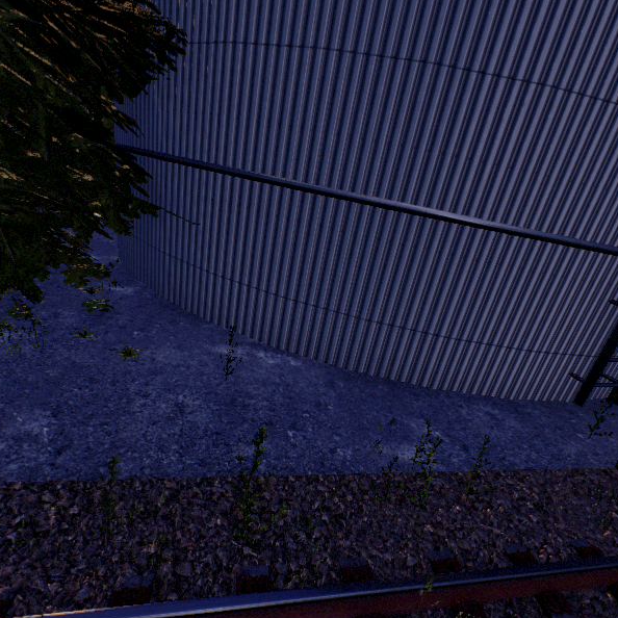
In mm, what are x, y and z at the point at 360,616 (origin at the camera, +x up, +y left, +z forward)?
(-2093, -353, 2224)

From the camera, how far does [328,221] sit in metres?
5.15

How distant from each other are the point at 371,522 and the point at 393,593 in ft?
2.34

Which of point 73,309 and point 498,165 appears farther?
point 73,309

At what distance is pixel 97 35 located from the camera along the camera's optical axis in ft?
15.8

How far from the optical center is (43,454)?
3.24 m

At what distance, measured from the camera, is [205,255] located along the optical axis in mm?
6239

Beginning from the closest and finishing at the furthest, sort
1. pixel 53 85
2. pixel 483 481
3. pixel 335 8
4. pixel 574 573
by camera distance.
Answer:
pixel 574 573
pixel 483 481
pixel 335 8
pixel 53 85

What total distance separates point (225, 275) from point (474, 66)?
4760 mm

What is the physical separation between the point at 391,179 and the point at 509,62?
1.88 metres

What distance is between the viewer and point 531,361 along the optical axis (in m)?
5.59

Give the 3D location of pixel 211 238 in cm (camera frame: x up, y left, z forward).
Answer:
(126, 174, 606)

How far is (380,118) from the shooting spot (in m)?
4.55

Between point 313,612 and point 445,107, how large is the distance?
17.8 ft

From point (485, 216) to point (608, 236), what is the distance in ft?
6.50

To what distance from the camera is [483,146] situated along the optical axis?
4436 mm

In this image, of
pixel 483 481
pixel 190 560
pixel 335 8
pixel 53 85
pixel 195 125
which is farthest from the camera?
pixel 195 125

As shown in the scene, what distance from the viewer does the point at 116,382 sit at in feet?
14.4

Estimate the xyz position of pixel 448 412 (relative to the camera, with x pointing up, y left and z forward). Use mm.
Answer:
(-1617, -2188, 5116)

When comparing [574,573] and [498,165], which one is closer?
[574,573]

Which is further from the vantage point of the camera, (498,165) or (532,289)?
(532,289)

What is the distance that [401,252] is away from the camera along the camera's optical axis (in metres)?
5.02

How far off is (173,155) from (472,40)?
4961 mm
